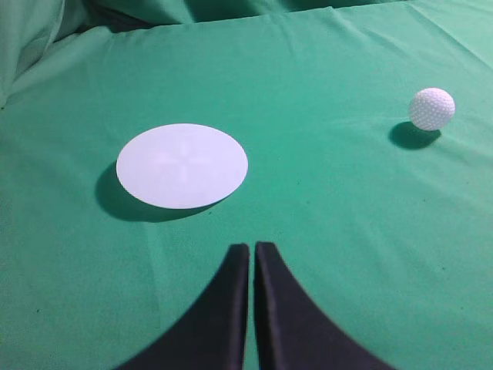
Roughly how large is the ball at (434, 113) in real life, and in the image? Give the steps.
Physical size ≈ 3.7 cm
Opposite edges: (415, 94), (446, 124)
Size in the image = √((446 - 415)² + (124 - 94)²) = 43 px
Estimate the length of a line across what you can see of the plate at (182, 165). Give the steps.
Physical size ≈ 10.8 cm
Opposite edges: (116, 166), (247, 166)
Size in the image = 247 - 116 = 131 px
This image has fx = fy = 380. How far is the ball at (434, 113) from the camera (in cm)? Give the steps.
Depth = focal length × physical size / size in the image = 380 × 3.7 / 43 = 32.7 cm
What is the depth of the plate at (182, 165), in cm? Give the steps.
Depth = focal length × physical size / size in the image = 380 × 10.8 / 131 = 31.3 cm
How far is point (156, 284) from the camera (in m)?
0.239
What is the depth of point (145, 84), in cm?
44.6
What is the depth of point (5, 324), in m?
0.222
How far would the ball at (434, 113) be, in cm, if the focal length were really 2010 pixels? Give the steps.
Depth = focal length × physical size / size in the image = 2010 × 3.7 / 43 = 173.0 cm
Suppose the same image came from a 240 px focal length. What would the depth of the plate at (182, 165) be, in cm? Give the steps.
Depth = focal length × physical size / size in the image = 240 × 10.8 / 131 = 19.8 cm
